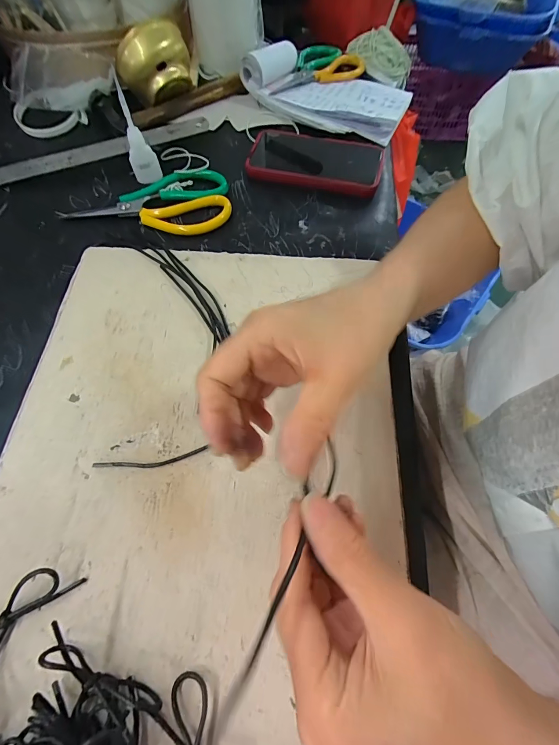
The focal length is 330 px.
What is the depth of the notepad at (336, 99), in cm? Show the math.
Edges: (242, 60), (398, 126)
Physical size ≈ 24.0 cm
Size in the image = sqrt((398 - 242)^2 + (126 - 60)^2) = 169 px
Distance from the camera = focal length * physical size / size in the image = 330 * 24.0 / 169 = 46.9 cm
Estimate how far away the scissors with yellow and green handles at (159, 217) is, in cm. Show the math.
Edges: (58, 216), (227, 197)
Physical size ≈ 20.1 cm
Size in the image = sqrt((227 - 58)^2 + (216 - 197)^2) = 170 px
Distance from the camera = focal length * physical size / size in the image = 330 * 20.1 / 170 = 39.0 cm
